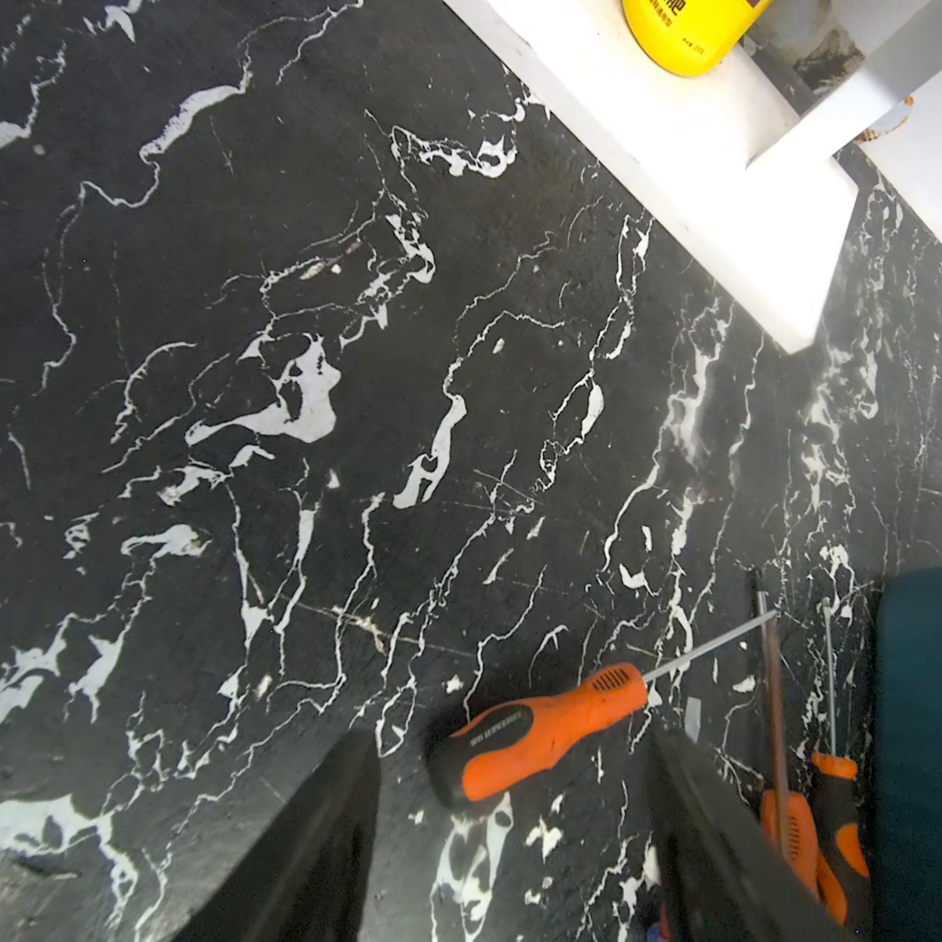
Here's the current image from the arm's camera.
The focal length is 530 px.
[request] I want to know how far the screwdriver seen at (516, 740) is from the camera. Answer in a sentence.
[reply] The screwdriver seen at (516, 740) appears at a camera distance of 7.6 in.
